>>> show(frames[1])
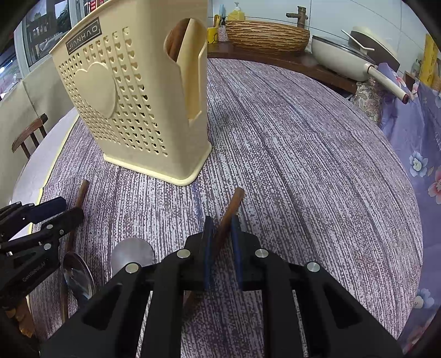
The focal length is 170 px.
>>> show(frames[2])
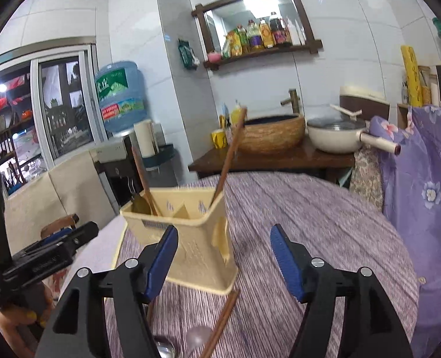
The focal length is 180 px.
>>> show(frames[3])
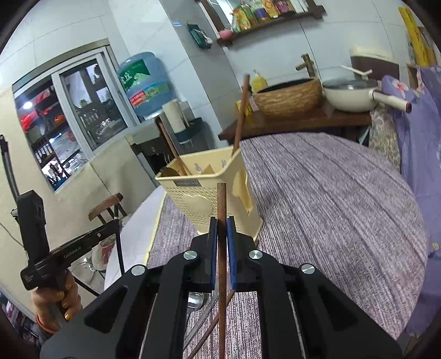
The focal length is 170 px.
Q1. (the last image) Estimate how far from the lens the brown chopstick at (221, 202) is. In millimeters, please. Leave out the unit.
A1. 132

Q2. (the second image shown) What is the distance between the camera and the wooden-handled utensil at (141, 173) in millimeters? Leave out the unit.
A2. 271

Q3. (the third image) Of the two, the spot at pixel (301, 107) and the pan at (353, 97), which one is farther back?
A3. spot at pixel (301, 107)

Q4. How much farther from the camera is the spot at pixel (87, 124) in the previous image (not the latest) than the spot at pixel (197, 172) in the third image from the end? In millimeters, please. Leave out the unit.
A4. 704

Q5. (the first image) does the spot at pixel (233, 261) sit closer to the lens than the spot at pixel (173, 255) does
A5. no

